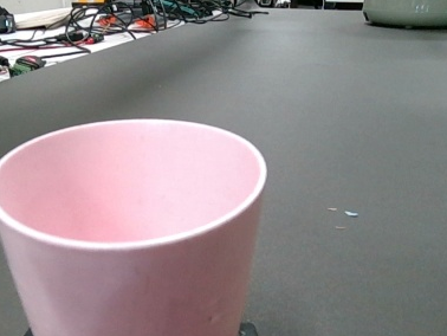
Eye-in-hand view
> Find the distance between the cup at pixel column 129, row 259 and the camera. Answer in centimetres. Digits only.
9.0
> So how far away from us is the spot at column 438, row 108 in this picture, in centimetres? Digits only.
49.9
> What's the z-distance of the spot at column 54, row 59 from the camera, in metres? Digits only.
0.740
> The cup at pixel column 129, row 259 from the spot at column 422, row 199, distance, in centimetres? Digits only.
25.0
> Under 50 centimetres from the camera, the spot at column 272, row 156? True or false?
true
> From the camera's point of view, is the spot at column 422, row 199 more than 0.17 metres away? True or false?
true
